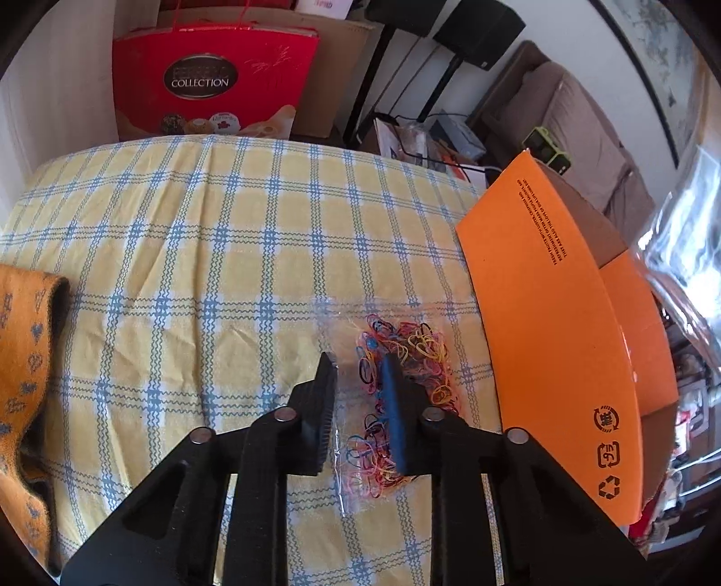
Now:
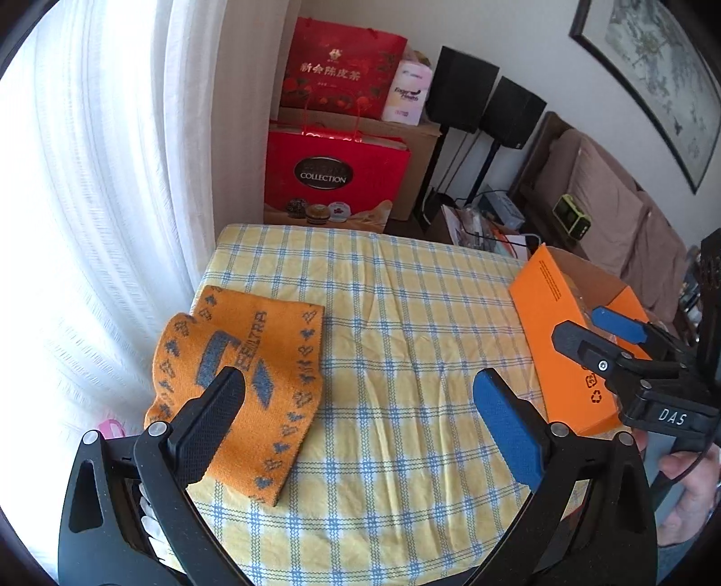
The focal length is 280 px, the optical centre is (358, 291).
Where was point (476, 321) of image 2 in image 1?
[378, 289]
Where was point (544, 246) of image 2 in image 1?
[529, 157]
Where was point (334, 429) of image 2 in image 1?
[80, 504]
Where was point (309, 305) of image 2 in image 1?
[44, 276]
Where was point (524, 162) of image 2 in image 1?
[489, 88]
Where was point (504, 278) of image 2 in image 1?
[447, 210]
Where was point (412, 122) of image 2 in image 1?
[337, 16]
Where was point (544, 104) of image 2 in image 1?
[522, 25]
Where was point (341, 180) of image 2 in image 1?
[223, 83]
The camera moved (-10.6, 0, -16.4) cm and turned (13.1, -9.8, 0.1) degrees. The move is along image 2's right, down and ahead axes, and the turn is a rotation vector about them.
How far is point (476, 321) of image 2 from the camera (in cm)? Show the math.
In image 1: (378, 289)
Lens distortion: too large to triangulate
Estimated depth ≈ 32.4 cm
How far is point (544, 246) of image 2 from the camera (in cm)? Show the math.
In image 1: (529, 157)
Lens distortion: too large to triangulate
Estimated depth ≈ 30.7 cm
